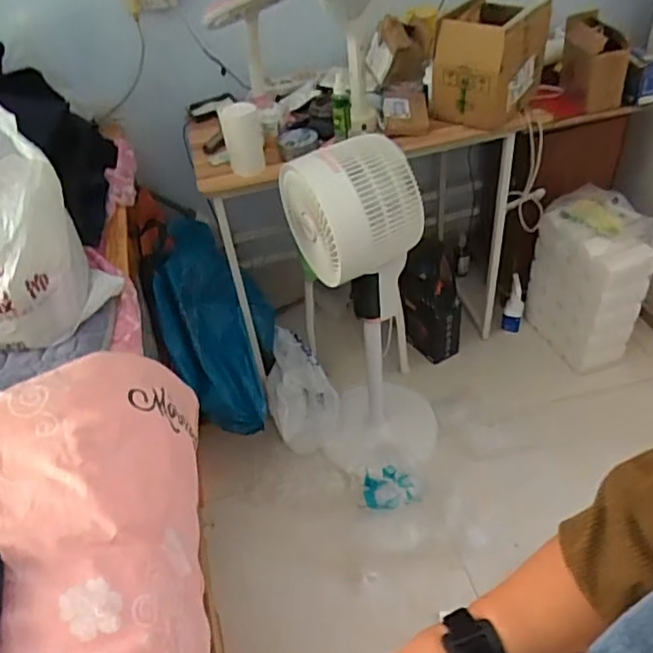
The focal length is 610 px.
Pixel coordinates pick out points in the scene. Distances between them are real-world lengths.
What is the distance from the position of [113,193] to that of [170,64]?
391 millimetres

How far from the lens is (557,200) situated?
1.780 m

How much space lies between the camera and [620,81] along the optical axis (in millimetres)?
1574

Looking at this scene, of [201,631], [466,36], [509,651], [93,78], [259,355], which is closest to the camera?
[509,651]

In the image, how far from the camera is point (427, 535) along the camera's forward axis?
1.452 metres

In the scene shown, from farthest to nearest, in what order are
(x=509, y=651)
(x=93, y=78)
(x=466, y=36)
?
(x=93, y=78)
(x=466, y=36)
(x=509, y=651)

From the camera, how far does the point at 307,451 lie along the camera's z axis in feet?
5.252

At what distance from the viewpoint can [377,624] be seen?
150.6 centimetres

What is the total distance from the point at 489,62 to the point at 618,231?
0.569 meters

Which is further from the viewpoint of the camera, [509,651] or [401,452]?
[401,452]

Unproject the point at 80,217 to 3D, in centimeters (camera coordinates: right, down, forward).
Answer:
(-47.5, -21.0, 118.8)

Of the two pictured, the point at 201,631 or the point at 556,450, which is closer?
the point at 201,631

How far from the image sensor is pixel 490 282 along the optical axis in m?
2.048

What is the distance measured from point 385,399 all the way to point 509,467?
366 millimetres

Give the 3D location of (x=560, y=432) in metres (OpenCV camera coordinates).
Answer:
(0.638, 0.290, 1.671)

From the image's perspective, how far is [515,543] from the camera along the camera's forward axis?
1.450 metres

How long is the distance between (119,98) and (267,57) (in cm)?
39.3

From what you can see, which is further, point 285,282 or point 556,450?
point 285,282

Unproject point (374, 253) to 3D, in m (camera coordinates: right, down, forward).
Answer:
(0.092, -0.139, 1.169)

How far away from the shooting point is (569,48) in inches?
59.00

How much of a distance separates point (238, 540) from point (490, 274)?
1.159 meters

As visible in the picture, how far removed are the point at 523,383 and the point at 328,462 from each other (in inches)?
25.37

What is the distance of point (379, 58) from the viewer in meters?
1.552
